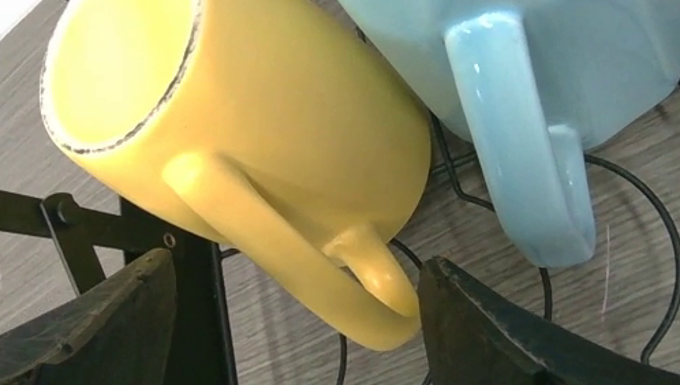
At what distance from the camera does the point at (398,123) appear?
A. 178 mm
B. 253 mm
A
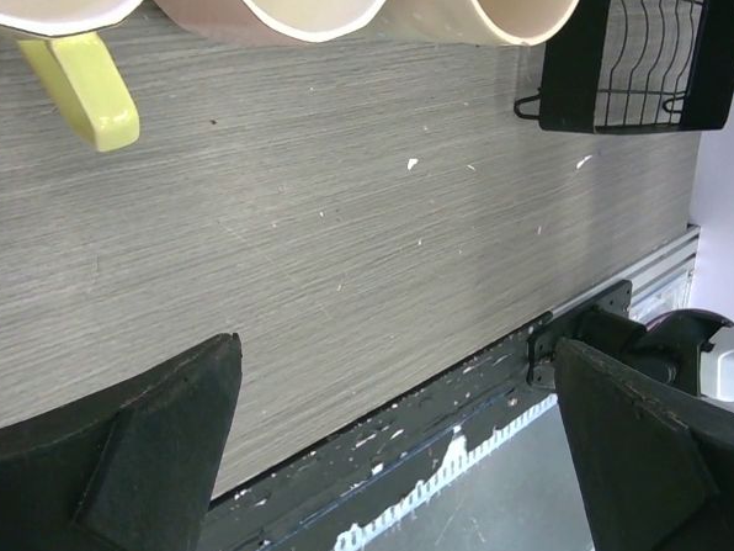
At what distance from the camera does the point at (569,204) appear?
A. 531 mm
B. 328 mm
A
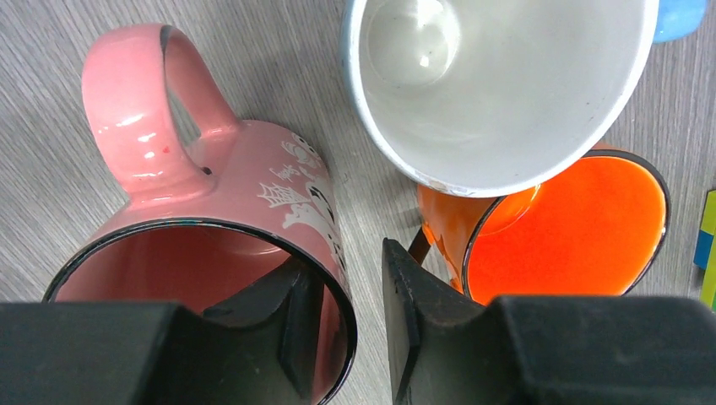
At what distance from the camera does the point at (55,272) appear?
A. 1367 mm
B. 216 mm
C. 739 mm
D. 399 mm
B
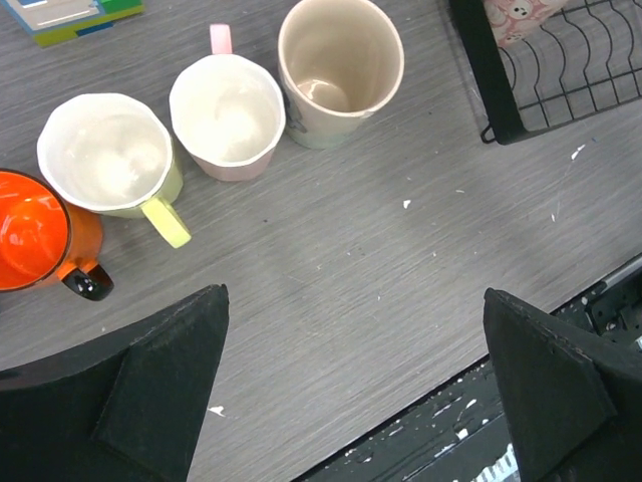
At what distance from the camera does the point at (321,464) appear?
A. 221 mm
B. 57 mm
C. 112 mm
D. 436 mm
D
